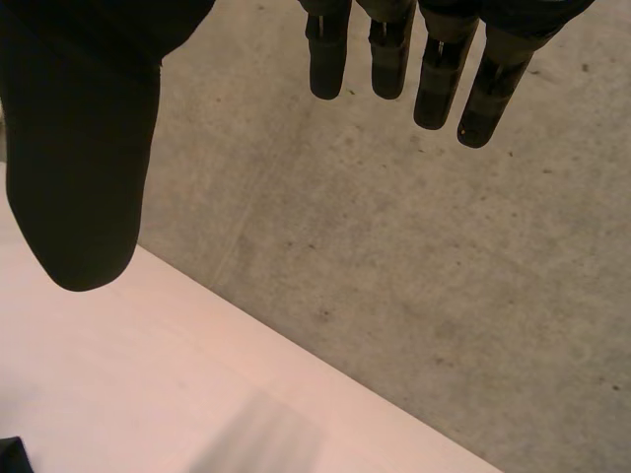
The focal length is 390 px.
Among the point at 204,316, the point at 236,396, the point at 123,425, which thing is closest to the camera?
the point at 123,425

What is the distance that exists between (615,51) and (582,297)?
350mm

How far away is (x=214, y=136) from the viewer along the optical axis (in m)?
0.70

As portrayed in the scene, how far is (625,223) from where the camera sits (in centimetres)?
55.0

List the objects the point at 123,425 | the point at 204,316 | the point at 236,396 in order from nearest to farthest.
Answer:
the point at 123,425
the point at 236,396
the point at 204,316

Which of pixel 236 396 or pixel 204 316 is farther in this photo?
pixel 204 316

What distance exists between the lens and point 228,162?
69.7 cm

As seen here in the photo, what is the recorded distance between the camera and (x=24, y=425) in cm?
32.0

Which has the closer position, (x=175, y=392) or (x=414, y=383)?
(x=175, y=392)

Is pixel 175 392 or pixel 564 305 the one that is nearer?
pixel 175 392

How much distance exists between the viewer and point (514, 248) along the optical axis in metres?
0.59

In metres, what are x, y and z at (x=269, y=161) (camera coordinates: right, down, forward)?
(-0.074, -0.126, 0.678)

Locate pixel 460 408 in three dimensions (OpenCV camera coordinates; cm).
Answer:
(24.5, 28.8, 63.4)

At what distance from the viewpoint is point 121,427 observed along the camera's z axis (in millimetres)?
360

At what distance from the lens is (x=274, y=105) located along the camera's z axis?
66.8 cm

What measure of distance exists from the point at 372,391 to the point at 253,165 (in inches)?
17.43

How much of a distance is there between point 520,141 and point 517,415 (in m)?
0.43

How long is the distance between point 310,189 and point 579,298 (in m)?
0.45

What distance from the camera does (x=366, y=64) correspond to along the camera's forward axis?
625mm

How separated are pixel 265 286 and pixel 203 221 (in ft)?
0.55

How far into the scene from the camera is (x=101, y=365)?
16.47 inches

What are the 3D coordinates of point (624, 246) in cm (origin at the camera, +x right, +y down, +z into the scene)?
(45.0, 2.0, 55.3)

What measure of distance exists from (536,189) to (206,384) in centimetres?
53.8
